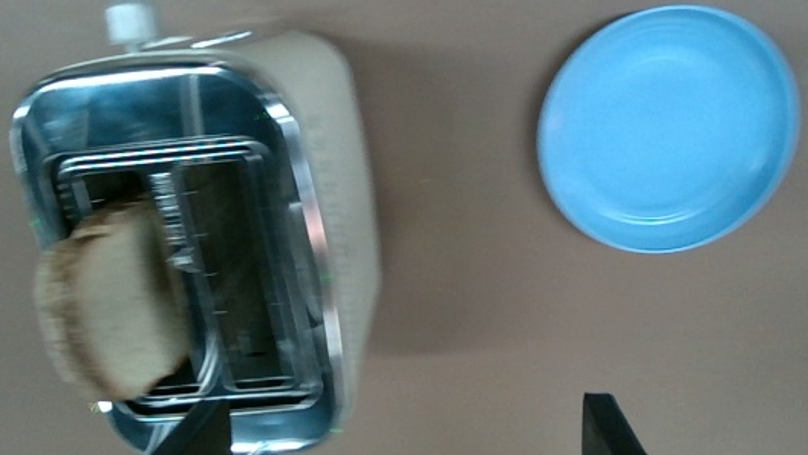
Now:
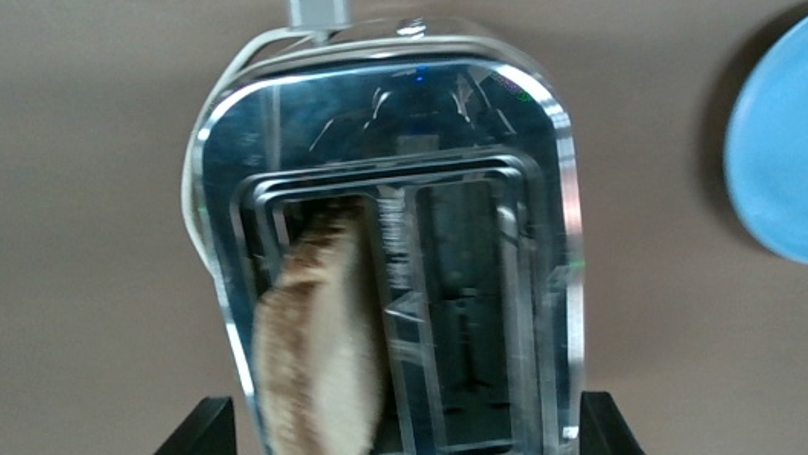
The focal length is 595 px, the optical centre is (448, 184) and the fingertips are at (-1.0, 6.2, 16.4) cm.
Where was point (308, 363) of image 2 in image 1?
[77, 293]
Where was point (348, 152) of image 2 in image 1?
[123, 137]
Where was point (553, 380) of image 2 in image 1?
[309, 325]
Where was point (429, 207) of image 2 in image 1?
[199, 181]
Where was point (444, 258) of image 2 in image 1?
[215, 221]
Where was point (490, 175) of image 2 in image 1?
[238, 157]
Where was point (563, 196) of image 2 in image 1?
[295, 175]
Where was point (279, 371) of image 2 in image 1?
[52, 298]
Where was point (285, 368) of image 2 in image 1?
[56, 295]
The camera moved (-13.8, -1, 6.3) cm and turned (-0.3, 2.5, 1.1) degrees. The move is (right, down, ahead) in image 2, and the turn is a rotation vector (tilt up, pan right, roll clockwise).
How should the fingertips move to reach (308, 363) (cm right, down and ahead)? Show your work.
In image 1: (77, 293)
Lens distortion: small
Without the rotation = (77, 293) rotated by (0.3, -2.5, -1.1) degrees = (43, 300)
Parallax in x = 43 − 308 = -265 px
Pixels from centre = 43 − 448 = -405 px
Depth = (focal length × move right − pixels from centre × move ahead) / parallax = (595 × (-13.8) − (-405) × 6.3) / (-265) = (-8211 − (-2551.5)) / (-265) = -5659.5 / (-265) = 21.4 cm
Right of the camera = (x − centre x) × depth / focal length = (308 − 448) × 21.4 / 595 = -5.0 cm
Down from the camera = (y − centre y) × depth / focal length = (363 − 184) × 21.4 / 595 = 6.4 cm
Offset = (right, down, depth) − fingertips = (-5.0, 6.4, 21.4) − (-1.0, 6.2, 16.4) = (-4.0, 0.2, 5.0) cm
If I closed now, would that point be between the fingertips? no
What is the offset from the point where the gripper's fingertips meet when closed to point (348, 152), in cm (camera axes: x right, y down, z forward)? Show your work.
In image 1: (123, 137)
Lens distortion: small
Without the rotation = (123, 137) rotated by (0.3, -2.5, -1.1) degrees = (87, 139)
Parallax in x = 87 − 348 = -261 px
Pixels from centre = 87 − 448 = -361 px
Depth = (focal length × move right − pixels from centre × move ahead) / parallax = (595 × (-13.8) − (-361) × 6.3) / (-261) = (-8211 − (-2274.3)) / (-261) = -5936.7 / (-261) = 22.7 cm
Right of the camera = (x − centre x) × depth / focal length = (348 − 448) × 22.7 / 595 = -3.8 cm
Down from the camera = (y − centre y) × depth / focal length = (152 − 184) × 22.7 / 595 = -1.2 cm
Offset = (right, down, depth) − fingertips = (-3.8, -1.2, 22.7) − (-1.0, 6.2, 16.4) = (-2.8, -7.4, 6.3) cm
If I closed now, would that point be between the fingertips? no
